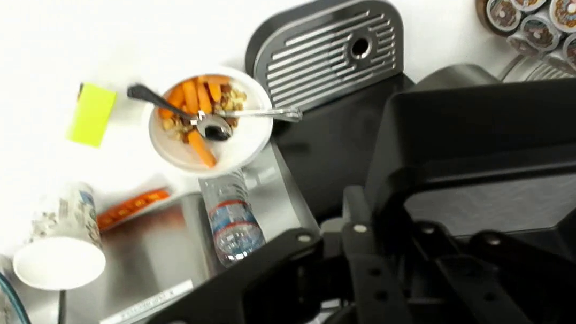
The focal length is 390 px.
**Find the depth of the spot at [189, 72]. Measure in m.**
0.434 metres

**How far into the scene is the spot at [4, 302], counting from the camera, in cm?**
52.4 centimetres

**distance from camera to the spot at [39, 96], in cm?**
44.3 centimetres

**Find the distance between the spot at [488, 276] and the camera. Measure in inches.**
3.7 inches

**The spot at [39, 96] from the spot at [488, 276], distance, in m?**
0.486 metres

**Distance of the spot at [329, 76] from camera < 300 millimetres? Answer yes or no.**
no

